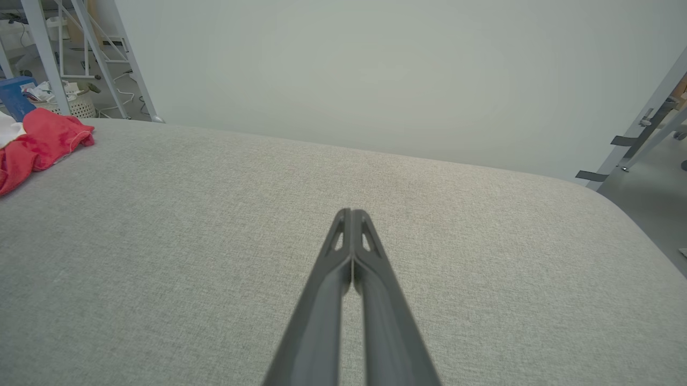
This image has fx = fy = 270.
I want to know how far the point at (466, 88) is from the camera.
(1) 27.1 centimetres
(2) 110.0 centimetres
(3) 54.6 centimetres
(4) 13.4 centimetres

3

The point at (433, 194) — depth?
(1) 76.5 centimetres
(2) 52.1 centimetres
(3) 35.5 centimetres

3

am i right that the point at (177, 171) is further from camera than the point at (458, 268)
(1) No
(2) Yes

2

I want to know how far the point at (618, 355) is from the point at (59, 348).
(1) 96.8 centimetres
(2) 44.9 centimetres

2

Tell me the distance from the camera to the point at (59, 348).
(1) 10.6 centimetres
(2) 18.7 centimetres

2

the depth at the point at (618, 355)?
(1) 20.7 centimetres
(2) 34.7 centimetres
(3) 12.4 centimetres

1

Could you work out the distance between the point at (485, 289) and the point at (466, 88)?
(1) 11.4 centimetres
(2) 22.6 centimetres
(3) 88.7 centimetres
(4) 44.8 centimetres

4

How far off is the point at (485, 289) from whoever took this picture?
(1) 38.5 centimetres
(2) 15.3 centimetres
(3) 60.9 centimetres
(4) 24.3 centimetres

4

